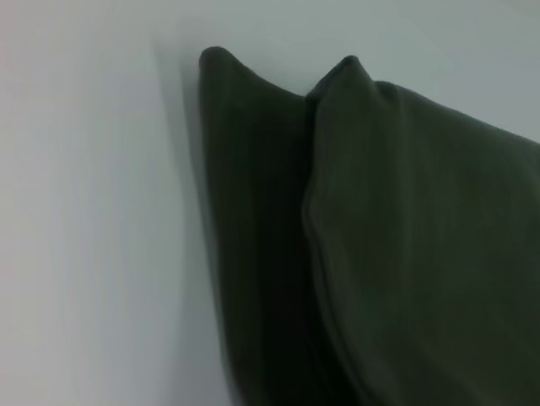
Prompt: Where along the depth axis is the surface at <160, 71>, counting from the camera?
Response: 25.4 cm

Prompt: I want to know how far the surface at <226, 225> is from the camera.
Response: 23.8 cm

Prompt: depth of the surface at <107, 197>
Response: 21.9 cm

